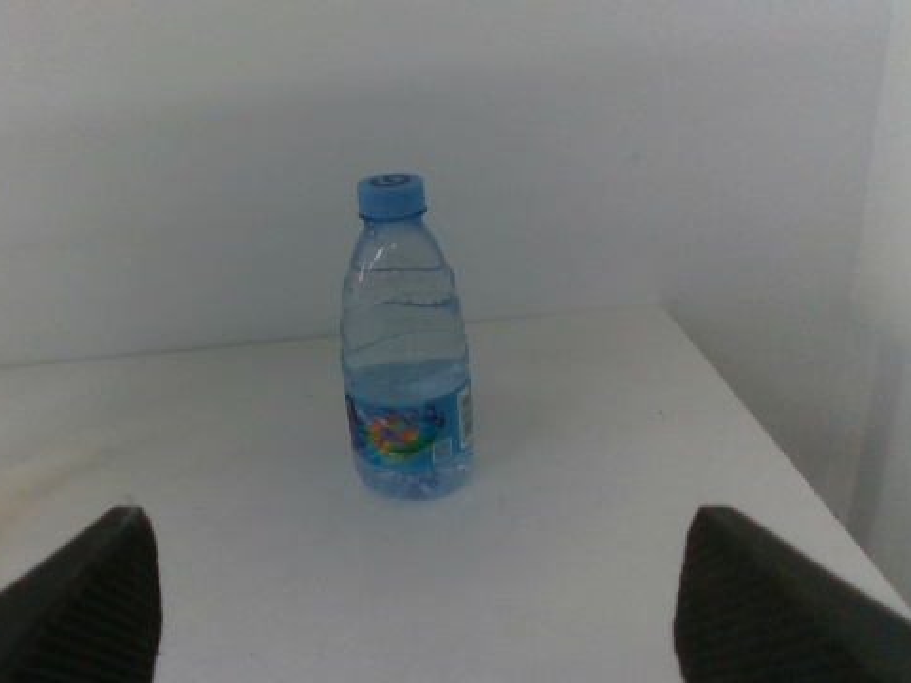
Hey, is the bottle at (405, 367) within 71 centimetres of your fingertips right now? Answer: yes
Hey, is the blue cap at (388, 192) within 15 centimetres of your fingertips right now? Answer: no
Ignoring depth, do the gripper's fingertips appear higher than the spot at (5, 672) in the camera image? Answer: yes
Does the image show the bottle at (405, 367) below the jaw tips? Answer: no
